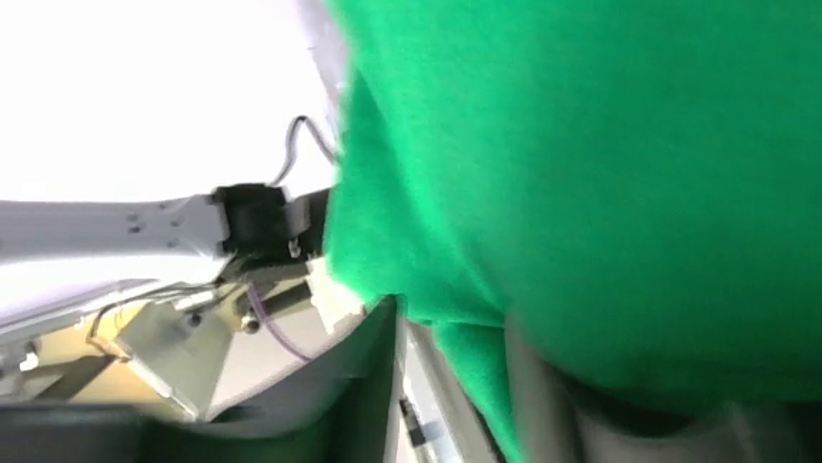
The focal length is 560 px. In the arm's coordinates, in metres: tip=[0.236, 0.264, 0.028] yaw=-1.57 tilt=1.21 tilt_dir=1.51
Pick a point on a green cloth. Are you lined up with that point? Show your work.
Green cloth: at (630, 113)
Spot straight below the gripper: (466, 302)
Gap right in the image ~ 0.022 m
Gap up in the image ~ 0.070 m
Image right, in the arm's axes = (cos(yaw), sin(yaw)) = (cos(-1.57), sin(-1.57)) = (0.001, -1.000)
Image up, in the arm's axes = (-sin(yaw), cos(yaw)) = (1.000, 0.001)
Move = gap right * image right + gap up * image up = 0.022 * (0.001, -1.000) + 0.070 * (1.000, 0.001) = (0.070, -0.022) m
Target = tip + move = (0.236, 0.264) + (0.070, -0.022) = (0.306, 0.242) m
Length of the move = sqrt(0.070**2 + (-0.022)**2) = 0.073 m
Lined up (within 0.02 m)? 0.073 >= 0.02, so no
